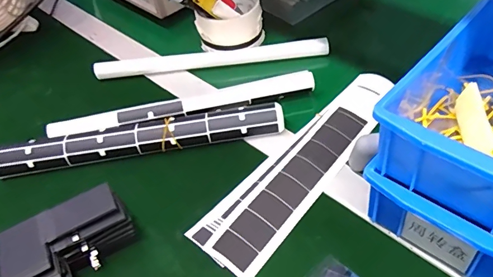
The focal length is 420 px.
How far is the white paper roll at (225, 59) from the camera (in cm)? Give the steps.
Opposite edges: (92, 72), (329, 45)
True size ≈ 29.5 cm
Size in pixels = √((329 − 92)² + (72 − 45)²) = 239 px
Distance = focal length × true size / size in pixels = 420 × 29.5 / 239 = 51.8 cm
